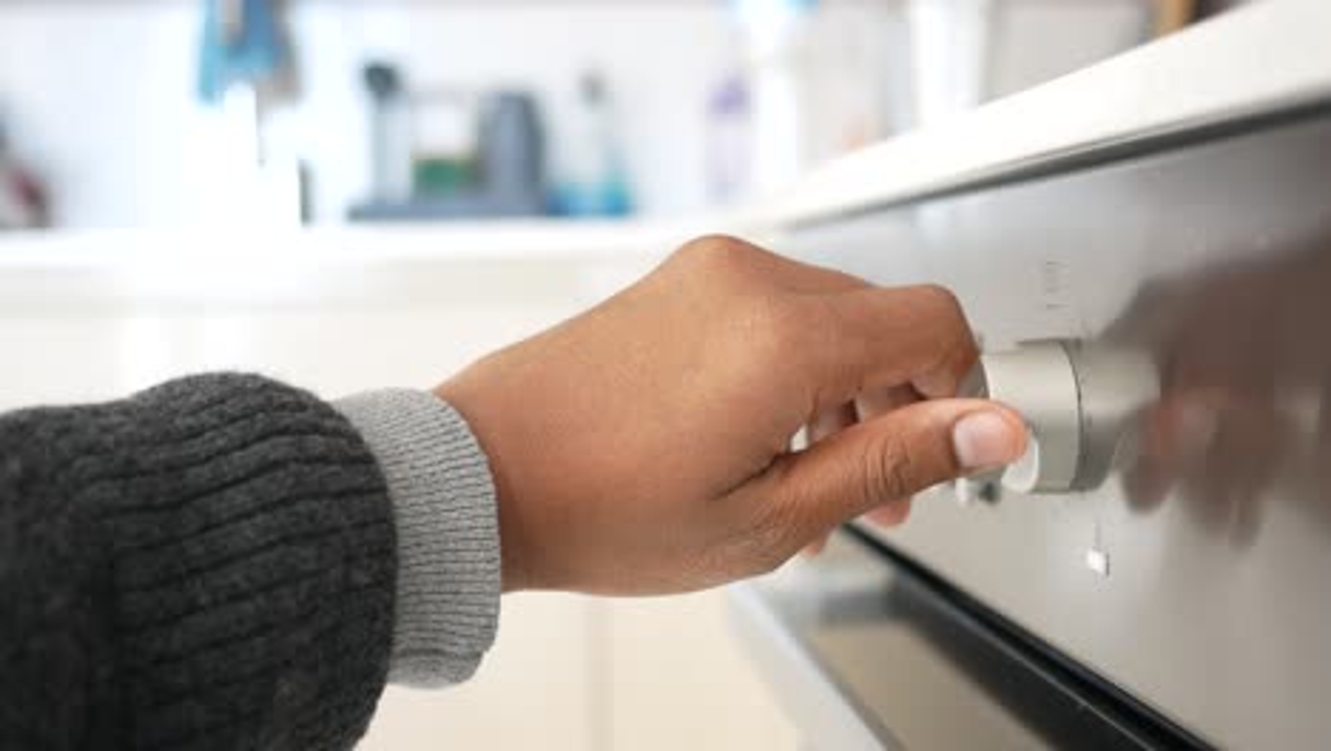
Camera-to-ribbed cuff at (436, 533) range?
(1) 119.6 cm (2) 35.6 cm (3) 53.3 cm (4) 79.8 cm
(3)
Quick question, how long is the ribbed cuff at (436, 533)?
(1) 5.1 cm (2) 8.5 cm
(2)
